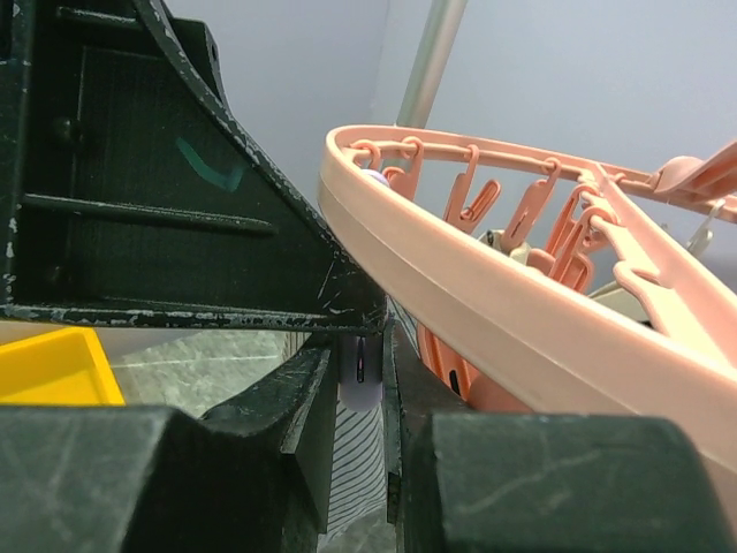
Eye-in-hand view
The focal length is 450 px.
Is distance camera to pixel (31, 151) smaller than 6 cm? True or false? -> False.
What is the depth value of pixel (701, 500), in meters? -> ~0.030 m.
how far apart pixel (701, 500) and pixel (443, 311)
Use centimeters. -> ~5.9 cm.
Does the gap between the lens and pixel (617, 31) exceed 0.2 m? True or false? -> True.
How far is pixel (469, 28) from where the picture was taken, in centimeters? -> ~47.4 cm.
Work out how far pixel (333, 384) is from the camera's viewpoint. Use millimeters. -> ~110 mm.
